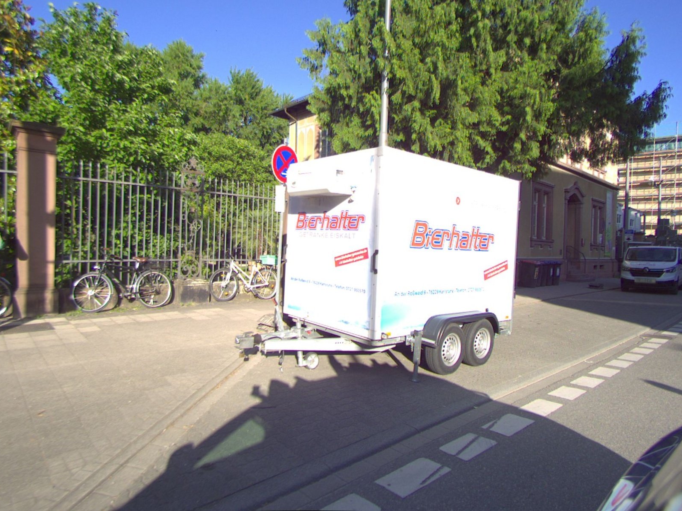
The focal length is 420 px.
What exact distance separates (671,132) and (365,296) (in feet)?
255

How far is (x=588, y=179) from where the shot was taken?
2502cm

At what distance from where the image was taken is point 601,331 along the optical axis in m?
8.66

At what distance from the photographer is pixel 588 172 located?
2485 cm

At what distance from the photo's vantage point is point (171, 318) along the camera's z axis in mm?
7010

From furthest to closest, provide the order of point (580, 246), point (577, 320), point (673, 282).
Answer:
1. point (580, 246)
2. point (673, 282)
3. point (577, 320)

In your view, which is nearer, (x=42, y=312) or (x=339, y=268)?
(x=339, y=268)

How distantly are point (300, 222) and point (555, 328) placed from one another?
5781 millimetres

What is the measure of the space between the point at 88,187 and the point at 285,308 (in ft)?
18.8

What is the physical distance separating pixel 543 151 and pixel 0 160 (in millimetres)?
14944

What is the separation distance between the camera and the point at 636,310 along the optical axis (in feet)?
38.9

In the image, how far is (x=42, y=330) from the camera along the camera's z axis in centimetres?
571

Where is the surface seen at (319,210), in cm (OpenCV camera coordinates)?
(-28, -56, 543)

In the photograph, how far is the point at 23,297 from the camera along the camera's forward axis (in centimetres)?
660

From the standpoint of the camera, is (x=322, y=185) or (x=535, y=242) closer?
(x=322, y=185)

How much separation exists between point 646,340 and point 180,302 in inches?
342

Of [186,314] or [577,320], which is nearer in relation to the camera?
[186,314]

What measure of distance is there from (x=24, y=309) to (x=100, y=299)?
1.21m

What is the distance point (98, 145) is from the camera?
27.4ft

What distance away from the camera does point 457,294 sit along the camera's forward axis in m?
5.65

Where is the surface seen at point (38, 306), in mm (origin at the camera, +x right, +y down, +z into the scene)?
(-5076, 829, 6746)

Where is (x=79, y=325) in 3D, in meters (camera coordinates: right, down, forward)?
(-3.95, 1.02, 6.10)

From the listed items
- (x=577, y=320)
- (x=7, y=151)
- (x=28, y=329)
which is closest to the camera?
(x=28, y=329)
